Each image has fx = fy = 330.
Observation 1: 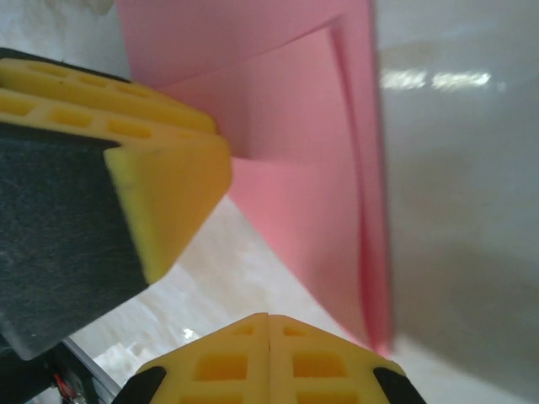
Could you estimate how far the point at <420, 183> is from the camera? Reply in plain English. The depth is 76 mm.
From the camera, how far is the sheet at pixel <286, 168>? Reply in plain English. It's about 98 mm away.
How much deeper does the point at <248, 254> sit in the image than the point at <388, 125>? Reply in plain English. Roughly 45 mm.
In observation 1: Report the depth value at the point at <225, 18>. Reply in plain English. Close to 95 mm.
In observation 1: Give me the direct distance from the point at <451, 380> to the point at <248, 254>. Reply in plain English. ~72 mm
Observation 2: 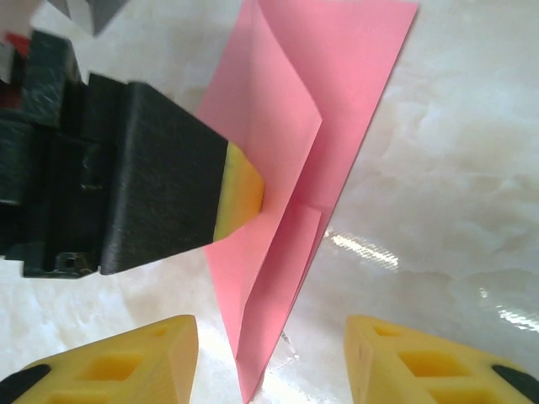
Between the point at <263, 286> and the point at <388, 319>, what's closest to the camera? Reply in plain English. The point at <388, 319> is closest.
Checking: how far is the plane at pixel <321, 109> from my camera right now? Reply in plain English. Close to 156 mm.
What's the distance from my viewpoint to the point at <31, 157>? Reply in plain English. Around 76 mm.
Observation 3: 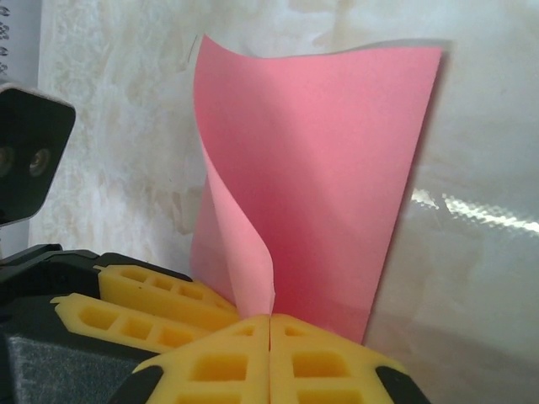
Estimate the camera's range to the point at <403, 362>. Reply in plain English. Maybe 86 mm.
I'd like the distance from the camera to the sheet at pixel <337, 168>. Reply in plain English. 102 mm or so.
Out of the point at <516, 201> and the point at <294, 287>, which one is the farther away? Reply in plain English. The point at <294, 287> is further.
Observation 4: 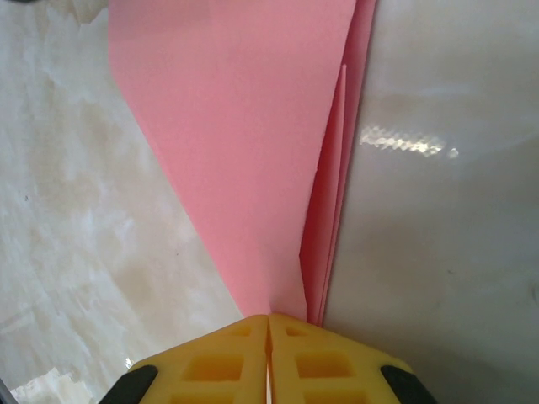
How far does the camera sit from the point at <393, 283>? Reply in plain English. Approximately 72 mm.
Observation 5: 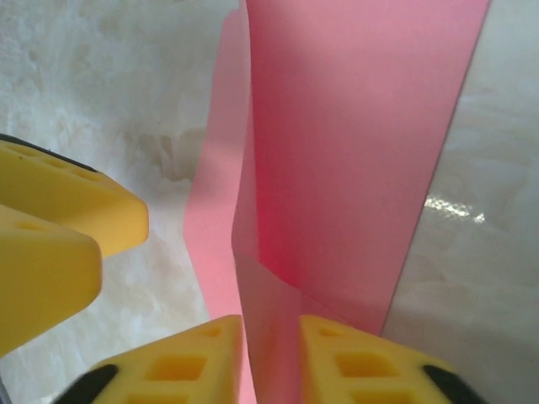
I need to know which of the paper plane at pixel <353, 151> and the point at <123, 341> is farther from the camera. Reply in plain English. Farther: the point at <123, 341>
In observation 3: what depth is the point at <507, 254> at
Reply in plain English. It's 70 mm away.
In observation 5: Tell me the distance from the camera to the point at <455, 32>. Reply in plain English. It's roughly 86 mm from the lens.
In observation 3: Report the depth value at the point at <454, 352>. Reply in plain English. Roughly 77 mm from the viewpoint.
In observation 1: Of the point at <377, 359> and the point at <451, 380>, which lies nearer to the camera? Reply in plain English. It looks like the point at <377, 359> is nearer.
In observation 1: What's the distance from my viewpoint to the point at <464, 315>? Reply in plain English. Its depth is about 79 mm.
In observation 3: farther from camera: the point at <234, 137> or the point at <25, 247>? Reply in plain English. The point at <25, 247> is further.
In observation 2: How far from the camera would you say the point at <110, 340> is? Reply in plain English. It's roughly 74 mm from the lens.
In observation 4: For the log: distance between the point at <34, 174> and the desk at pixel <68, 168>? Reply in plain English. About 40 mm.
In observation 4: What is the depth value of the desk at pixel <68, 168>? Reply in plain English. 150 mm from the camera.
